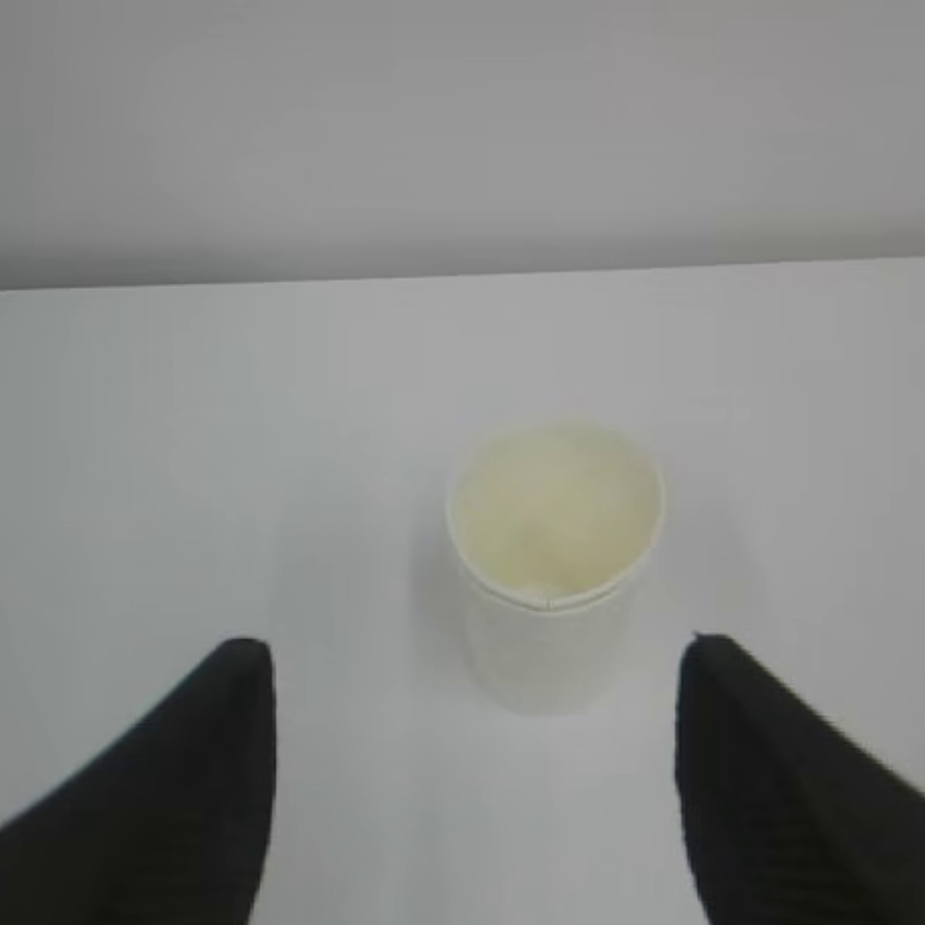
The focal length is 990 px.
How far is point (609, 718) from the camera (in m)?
0.350
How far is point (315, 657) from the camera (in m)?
0.369
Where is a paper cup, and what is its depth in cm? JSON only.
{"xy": [559, 504], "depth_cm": 35.1}
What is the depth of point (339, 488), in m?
0.427
